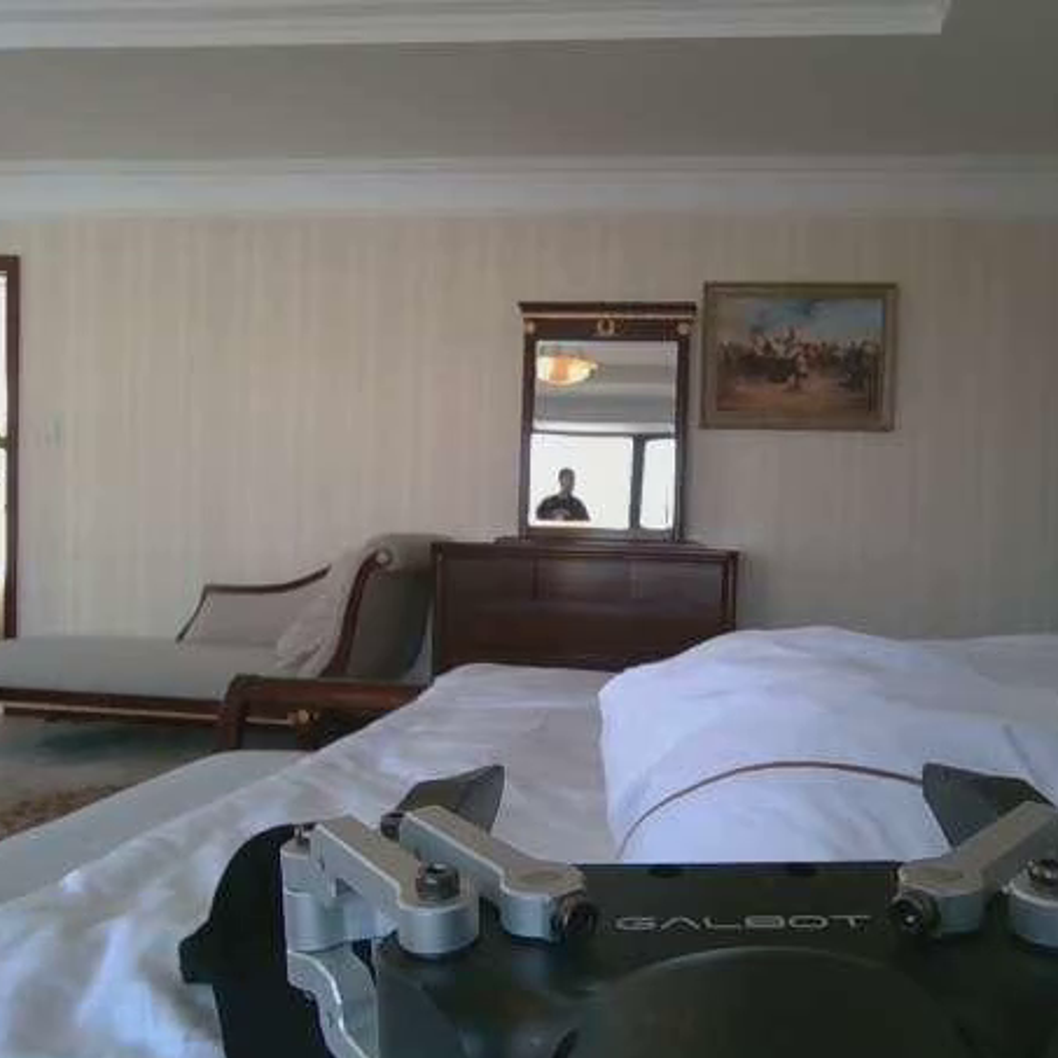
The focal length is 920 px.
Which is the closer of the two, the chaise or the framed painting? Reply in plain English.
It's the chaise.
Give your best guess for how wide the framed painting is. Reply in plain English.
Something like 0.78 m.
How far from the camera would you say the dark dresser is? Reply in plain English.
The depth is 3.47 m.
